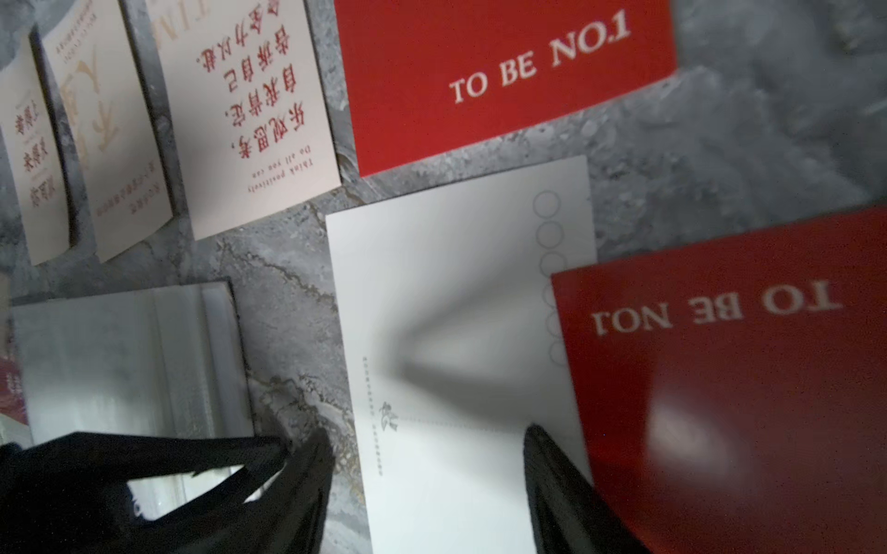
From the camera's view, does the gripper sit left or right of the cream card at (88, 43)?
(a) left
(b) right
(b) right
If the robot picked up the white page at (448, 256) and carried it over to the cream card, would it move up or down in the image?
(a) up
(b) down
(a) up
The white page is fixed. To meet it, should the cream card go farther from the camera or closer to the camera? Pick one of those two.
(a) closer
(b) farther
(a) closer
Is the white page sitting left or right of the cream card in the photo?
(a) right
(b) left
(a) right
